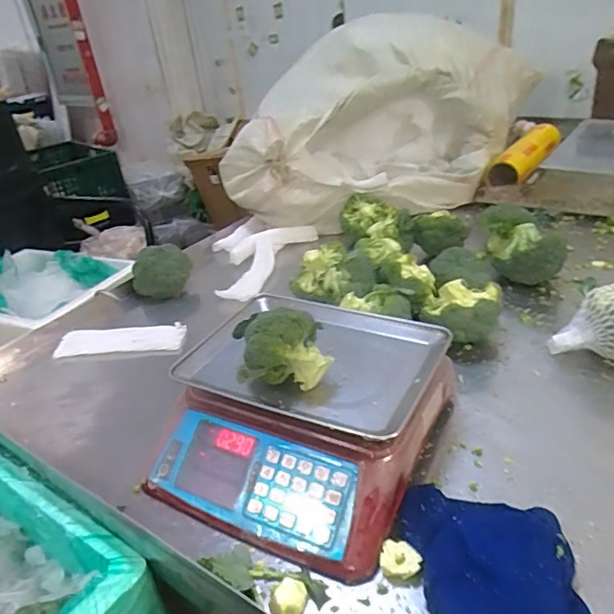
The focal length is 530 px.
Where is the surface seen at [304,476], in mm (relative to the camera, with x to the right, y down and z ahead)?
(-2, 192, 600)

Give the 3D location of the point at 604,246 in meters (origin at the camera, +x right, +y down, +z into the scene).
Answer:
(0.633, -0.130, 1.123)

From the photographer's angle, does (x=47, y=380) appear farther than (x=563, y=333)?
Yes

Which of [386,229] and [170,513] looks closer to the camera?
[170,513]

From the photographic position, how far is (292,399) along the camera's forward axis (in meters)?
0.66

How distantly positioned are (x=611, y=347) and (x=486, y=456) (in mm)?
263

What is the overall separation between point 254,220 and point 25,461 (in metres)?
0.80

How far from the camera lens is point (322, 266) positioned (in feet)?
3.39

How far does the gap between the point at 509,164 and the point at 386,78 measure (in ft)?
1.21

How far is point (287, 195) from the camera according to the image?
125.7 cm

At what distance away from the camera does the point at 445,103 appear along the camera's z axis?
1330mm

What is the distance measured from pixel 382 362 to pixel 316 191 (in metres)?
0.63

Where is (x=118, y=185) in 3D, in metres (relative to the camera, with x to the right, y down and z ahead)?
(-0.918, -0.593, 2.580)

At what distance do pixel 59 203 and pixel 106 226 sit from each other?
224mm

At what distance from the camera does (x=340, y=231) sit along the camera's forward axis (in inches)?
52.43

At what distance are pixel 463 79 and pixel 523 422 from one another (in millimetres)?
1079

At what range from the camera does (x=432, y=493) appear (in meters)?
0.62

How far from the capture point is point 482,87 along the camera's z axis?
1547 millimetres

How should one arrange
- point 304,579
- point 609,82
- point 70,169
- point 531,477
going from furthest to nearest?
1. point 70,169
2. point 609,82
3. point 531,477
4. point 304,579

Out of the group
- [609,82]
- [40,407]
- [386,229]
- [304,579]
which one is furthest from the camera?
[609,82]

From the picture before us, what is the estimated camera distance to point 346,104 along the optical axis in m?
1.31

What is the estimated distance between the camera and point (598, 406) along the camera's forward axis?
735 millimetres

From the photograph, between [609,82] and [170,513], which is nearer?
[170,513]
